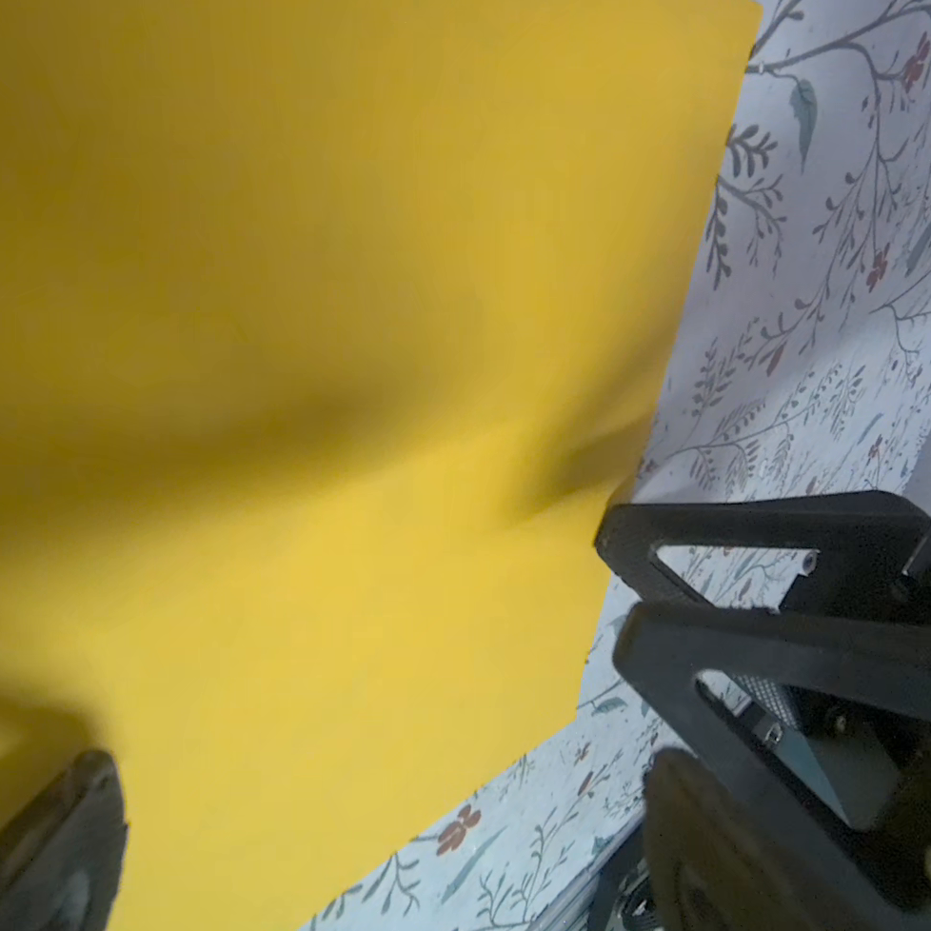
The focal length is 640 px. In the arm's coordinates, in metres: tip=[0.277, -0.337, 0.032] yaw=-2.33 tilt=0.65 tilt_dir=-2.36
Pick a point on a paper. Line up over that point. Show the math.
Paper: at (124, 252)
Going straight down, the gripper lands at: (279, 654)
Gap right in the picture ≈ -0.014 m
Gap up in the picture ≈ 0.070 m
Picture right, in the arm's axes = (cos(yaw), sin(yaw)) = (cos(-2.33), sin(-2.33)) = (-0.688, -0.725)
Picture up, in the arm's axes = (-sin(yaw), cos(yaw)) = (0.725, -0.688)
Move = gap right · picture right + gap up · picture up = -0.014 · (-0.688, -0.725) + 0.070 · (0.725, -0.688) = (0.060, -0.038) m
Goal = tip + move = (0.277, -0.337) + (0.060, -0.038) = (0.337, -0.375) m
Length of the move = √(0.060² + (-0.038)²) = 0.071 m
Lined up before the move (within 0.02 m)? 0.071 ≥ 0.02, so no
